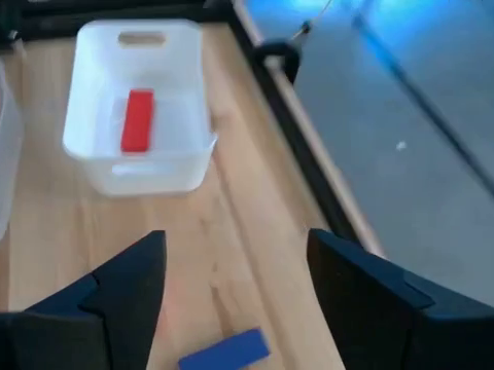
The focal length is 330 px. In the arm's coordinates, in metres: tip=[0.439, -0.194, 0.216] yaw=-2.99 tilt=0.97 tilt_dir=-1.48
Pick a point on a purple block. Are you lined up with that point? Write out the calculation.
Purple block: at (223, 350)
Spot straight below the gripper: (202, 347)
Offset right in the image ≈ 0.018 m
Offset up in the image ≈ -0.003 m
Image right, in the arm's axes = (cos(yaw), sin(yaw)) = (cos(-2.99), sin(-2.99)) = (-0.989, -0.151)
Image up, in the arm's axes = (-sin(yaw), cos(yaw)) = (0.151, -0.989)
Move = offset right × image right + offset up × image up = 0.018 × (-0.989, -0.151) + (-0.003) × (0.151, -0.989) = (-0.018, 0.000) m
Target = tip + move = (0.439, -0.194) + (-0.018, 0.000) = (0.421, -0.194) m
Length of the move = √((-0.018)² + 0.000²) = 0.018 m
Lined up (within 0.02 m)? 0.018 < 0.02, so yes
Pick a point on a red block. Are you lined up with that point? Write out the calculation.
Red block: at (139, 118)
Spot straight below the gripper: (202, 347)
Offset right in the image ≈ -0.080 m
Offset up in the image ≈ 0.246 m
Image right, in the arm's axes = (cos(yaw), sin(yaw)) = (cos(-2.99), sin(-2.99)) = (-0.989, -0.151)
Image up, in the arm's axes = (-sin(yaw), cos(yaw)) = (0.151, -0.989)
Move = offset right × image right + offset up × image up = -0.080 × (-0.989, -0.151) + 0.246 × (0.151, -0.989) = (0.116, -0.231) m
Target = tip + move = (0.439, -0.194) + (0.116, -0.231) = (0.555, -0.425) m
Length of the move = √(0.116² + (-0.231)²) = 0.258 m
Lined up (within 0.02 m)? 0.258 ≥ 0.02, so no
